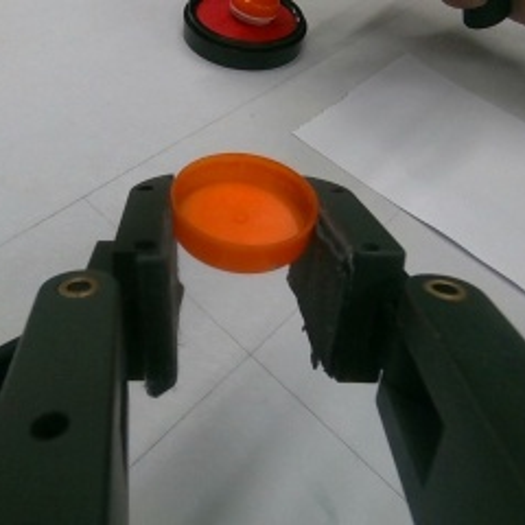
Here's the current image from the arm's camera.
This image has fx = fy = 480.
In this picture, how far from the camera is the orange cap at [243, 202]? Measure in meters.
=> It's roughly 0.108 meters from the lens.
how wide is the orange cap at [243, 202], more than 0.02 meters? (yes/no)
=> yes
